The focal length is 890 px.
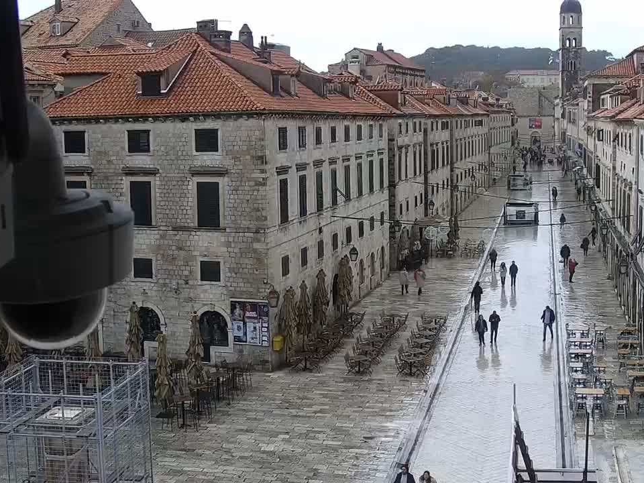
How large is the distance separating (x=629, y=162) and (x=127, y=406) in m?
22.9

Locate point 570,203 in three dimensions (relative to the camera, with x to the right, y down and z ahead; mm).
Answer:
(20529, -3132, 72431)

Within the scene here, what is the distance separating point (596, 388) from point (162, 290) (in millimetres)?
13116

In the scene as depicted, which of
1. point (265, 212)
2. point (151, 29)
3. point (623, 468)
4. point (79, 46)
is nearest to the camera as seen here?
point (623, 468)

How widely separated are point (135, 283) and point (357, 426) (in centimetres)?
985

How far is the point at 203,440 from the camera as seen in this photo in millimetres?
20496

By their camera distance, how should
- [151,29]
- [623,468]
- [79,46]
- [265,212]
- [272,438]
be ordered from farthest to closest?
[151,29], [79,46], [265,212], [272,438], [623,468]

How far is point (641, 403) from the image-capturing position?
2169 cm

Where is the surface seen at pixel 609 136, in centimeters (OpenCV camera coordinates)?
(1396, -510, 4250)

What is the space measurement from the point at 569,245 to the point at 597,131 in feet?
22.5

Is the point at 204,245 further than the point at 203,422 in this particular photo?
Yes

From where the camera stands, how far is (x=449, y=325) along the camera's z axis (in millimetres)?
32514

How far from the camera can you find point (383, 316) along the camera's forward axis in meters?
32.3

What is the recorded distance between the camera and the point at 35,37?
2236 inches

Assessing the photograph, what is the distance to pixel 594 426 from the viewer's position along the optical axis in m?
20.5

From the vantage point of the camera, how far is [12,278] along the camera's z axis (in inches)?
87.6

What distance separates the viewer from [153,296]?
27.5m

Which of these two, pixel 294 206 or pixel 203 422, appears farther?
pixel 294 206

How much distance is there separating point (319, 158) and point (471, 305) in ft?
30.6

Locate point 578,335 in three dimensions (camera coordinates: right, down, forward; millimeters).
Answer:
(8332, 3041, 28464)

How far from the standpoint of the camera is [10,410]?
14.7 metres

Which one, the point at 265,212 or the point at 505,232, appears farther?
the point at 505,232

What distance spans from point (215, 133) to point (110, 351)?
7837mm
